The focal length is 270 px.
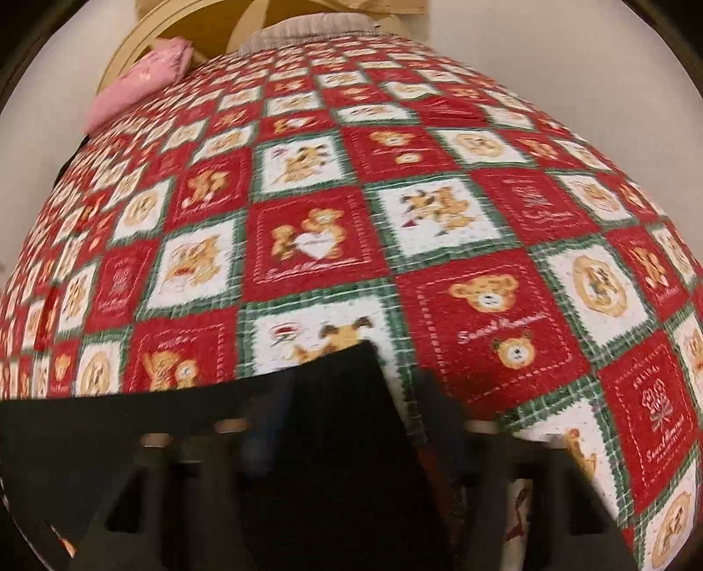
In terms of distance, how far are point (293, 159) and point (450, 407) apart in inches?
8.93

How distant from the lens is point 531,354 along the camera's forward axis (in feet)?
0.353

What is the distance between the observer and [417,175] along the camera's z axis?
0.618ft

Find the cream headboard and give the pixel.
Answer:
(145, 39)

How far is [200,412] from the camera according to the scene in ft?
0.344

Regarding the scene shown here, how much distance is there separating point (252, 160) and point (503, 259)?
0.228 metres

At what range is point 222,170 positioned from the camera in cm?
21.8

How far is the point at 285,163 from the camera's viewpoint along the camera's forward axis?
212mm

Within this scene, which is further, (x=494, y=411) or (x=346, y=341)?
(x=346, y=341)

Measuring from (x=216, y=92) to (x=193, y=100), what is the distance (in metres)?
0.065

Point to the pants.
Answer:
[132, 431]

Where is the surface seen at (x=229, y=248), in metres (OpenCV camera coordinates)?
(-0.084, -0.037, 0.167)

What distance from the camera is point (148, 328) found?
0.448 feet

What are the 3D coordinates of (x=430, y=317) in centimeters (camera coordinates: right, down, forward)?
(3.6, 0.7, 12.5)

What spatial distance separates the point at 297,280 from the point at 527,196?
0.185 m

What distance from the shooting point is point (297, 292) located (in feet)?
0.465

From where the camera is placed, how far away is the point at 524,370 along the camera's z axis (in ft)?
0.341

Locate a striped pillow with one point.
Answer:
(306, 32)

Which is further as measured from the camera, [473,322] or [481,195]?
[481,195]

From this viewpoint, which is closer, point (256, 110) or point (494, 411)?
point (494, 411)
